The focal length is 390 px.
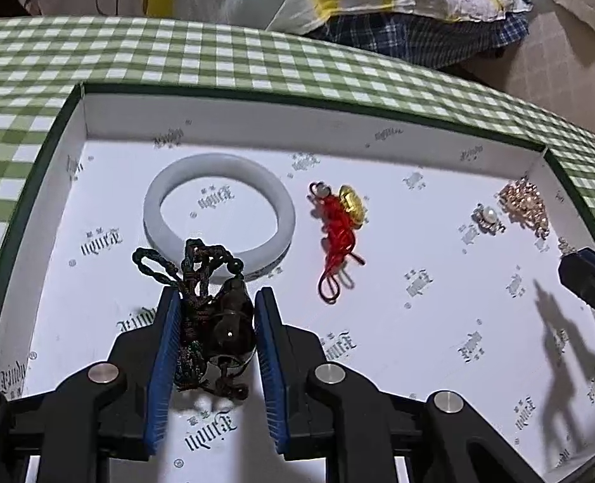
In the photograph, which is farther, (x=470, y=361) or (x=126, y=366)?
(x=470, y=361)

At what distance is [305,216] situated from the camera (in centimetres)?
19.1

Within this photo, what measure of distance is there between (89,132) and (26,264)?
0.095 metres

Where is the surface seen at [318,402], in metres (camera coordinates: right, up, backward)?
(0.005, -0.033, -0.076)

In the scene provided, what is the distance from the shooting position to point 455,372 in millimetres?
161

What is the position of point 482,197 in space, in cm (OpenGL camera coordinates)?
(12.7, 2.7, -24.4)

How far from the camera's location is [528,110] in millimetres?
433

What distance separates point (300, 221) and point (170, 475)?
0.414 ft

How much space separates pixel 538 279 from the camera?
21.4 cm

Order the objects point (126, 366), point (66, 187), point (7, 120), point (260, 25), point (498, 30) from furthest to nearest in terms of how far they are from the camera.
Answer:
1. point (498, 30)
2. point (260, 25)
3. point (7, 120)
4. point (66, 187)
5. point (126, 366)

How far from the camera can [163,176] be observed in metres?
0.172

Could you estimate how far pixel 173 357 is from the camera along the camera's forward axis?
0.308 ft

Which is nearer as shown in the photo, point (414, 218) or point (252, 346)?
point (252, 346)

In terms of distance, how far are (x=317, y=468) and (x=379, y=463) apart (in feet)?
0.258

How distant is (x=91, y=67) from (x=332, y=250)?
0.776ft

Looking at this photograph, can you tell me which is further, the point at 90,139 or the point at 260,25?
the point at 260,25

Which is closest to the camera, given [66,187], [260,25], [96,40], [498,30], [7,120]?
[66,187]

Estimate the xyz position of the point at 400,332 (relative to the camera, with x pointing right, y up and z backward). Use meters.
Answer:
(0.046, -0.040, -0.167)

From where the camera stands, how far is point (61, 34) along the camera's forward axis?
0.912ft

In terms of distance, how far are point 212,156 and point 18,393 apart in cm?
13.9

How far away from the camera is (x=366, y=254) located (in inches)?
7.38

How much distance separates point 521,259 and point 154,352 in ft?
0.733

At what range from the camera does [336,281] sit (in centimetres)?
17.3
